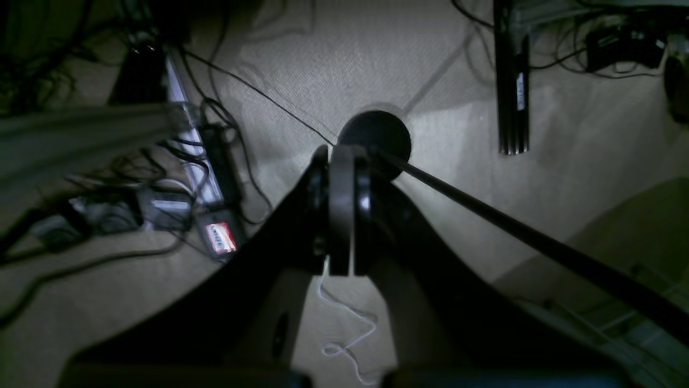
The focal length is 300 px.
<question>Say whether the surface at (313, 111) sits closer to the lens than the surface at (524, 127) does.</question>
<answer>yes</answer>
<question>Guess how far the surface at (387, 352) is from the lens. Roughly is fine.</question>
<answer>Close to 117 centimeters.</answer>
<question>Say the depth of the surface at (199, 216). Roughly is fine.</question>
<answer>The camera is 77 centimeters from the surface at (199, 216).</answer>
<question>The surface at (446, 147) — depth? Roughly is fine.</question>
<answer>It's 95 centimeters away.</answer>
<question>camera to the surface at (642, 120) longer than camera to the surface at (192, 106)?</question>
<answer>yes</answer>
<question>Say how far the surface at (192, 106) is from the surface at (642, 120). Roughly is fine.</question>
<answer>~158 centimeters</answer>
